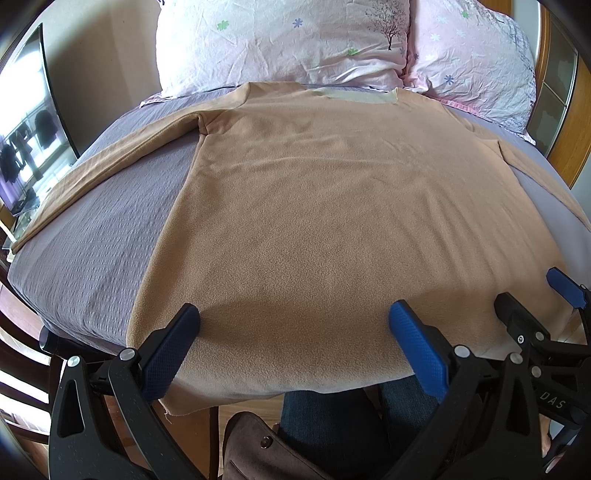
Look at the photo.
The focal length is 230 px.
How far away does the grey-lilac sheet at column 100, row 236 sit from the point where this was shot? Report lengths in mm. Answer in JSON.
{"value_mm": 140}

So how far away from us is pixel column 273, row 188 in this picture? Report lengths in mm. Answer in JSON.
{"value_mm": 165}

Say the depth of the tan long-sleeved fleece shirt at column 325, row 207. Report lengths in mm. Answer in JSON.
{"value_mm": 154}

